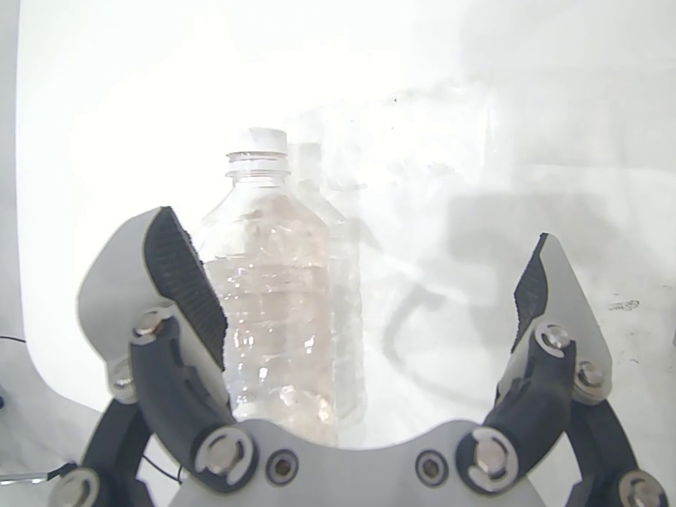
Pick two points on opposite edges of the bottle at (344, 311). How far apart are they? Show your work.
Real size: about 16.1 cm
Endpoints: (313, 143), (364, 414)
Apparent size = sqrt((364 - 313)^2 + (414 - 143)^2) = 276 px
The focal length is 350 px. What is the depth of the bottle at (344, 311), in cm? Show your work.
Depth = focal length * real size / apparent size = 350 * 16.1 / 276 = 20.4 cm
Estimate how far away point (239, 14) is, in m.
0.203
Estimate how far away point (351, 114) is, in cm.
19.0
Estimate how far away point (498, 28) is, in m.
0.166
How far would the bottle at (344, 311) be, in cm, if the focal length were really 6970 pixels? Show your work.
Depth = focal length * real size / apparent size = 6970 * 16.1 / 276 = 406.6 cm
